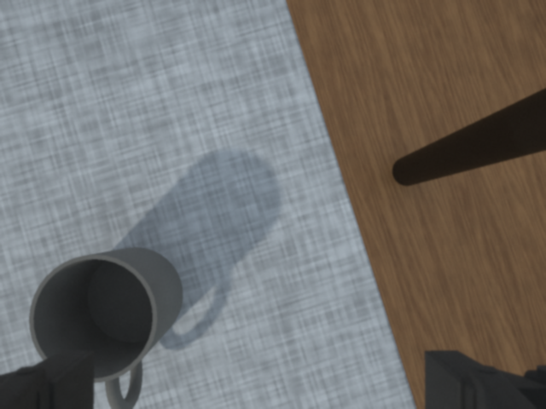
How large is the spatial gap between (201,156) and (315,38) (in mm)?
1006

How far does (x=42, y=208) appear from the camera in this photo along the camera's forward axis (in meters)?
0.37

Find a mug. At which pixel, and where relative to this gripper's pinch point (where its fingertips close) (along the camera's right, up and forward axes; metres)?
(107,313), offset (-0.143, -0.042, 0.238)

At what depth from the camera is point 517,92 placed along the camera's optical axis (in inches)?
49.17

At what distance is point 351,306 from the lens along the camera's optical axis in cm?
37.0

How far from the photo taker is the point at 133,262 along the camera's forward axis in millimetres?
291

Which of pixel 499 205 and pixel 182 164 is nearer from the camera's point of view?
pixel 182 164

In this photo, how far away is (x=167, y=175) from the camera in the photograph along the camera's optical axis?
372mm

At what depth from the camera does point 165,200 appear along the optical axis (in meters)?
0.37

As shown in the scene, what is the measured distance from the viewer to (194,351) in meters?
0.36

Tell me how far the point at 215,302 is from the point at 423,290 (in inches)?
39.36

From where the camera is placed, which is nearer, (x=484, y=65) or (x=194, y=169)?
(x=194, y=169)

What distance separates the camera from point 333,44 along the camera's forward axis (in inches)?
48.99

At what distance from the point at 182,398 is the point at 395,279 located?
963 mm

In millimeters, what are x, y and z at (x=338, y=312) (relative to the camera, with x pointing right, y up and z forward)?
(59, -98, 369)

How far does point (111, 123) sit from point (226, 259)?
16.4 cm

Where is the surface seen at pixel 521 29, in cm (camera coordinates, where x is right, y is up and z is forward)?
(77.1, 54.3, 125.9)
